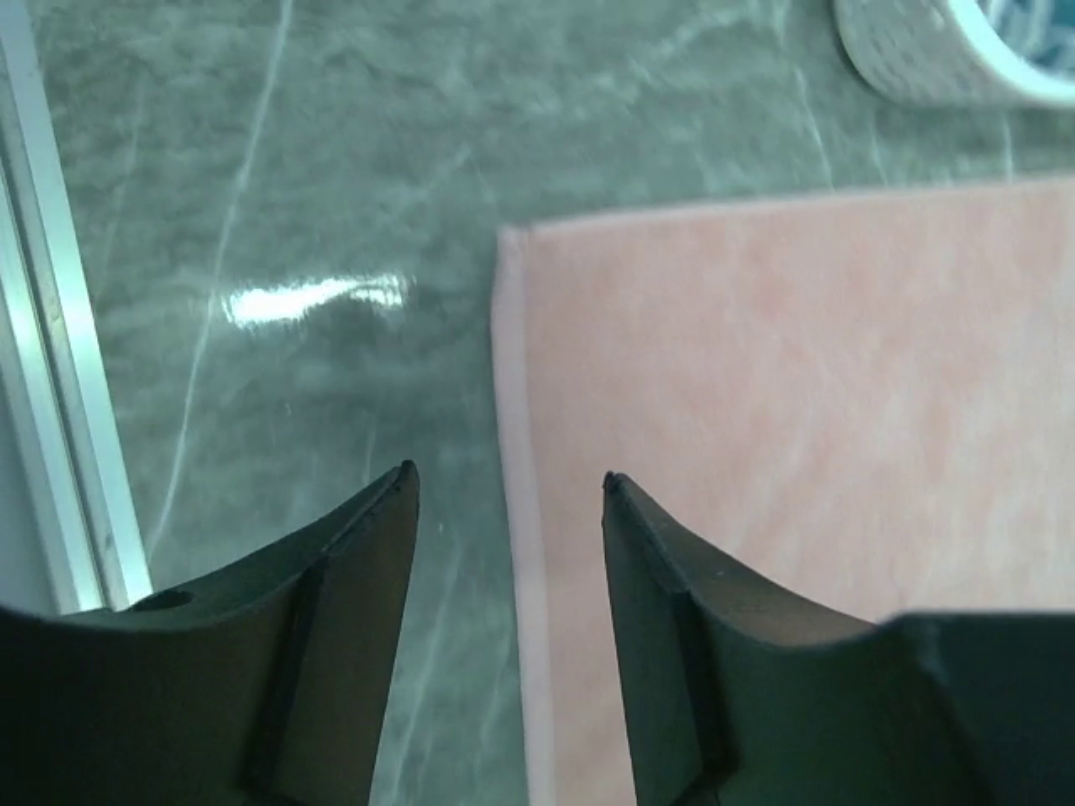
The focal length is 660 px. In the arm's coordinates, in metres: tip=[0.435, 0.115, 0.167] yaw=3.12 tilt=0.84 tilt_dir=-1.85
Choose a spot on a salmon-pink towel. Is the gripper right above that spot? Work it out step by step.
Salmon-pink towel: pixel (833, 378)
Spot straight below the gripper: (431, 420)
Error right in the picture ≈ 0.217 m
Error up in the picture ≈ 0.019 m
Picture right, in the arm's axes = (cos(yaw), sin(yaw)) = (cos(3.12), sin(3.12)) = (-1.000, 0.022)
Picture up, in the arm's axes = (-sin(yaw), cos(yaw)) = (-0.022, -1.000)
Move = error right · picture right + error up · picture up = 0.217 · (-1.000, 0.022) + 0.019 · (-0.022, -1.000) = (-0.217, -0.014) m
Goal = tip + move = (0.435, 0.115) + (-0.217, -0.014) = (0.218, 0.101) m
Distance to move = √((-0.217)² + (-0.014)²) = 0.217 m
Lined up (within 0.02 m)? 0.217 ≥ 0.02, so no
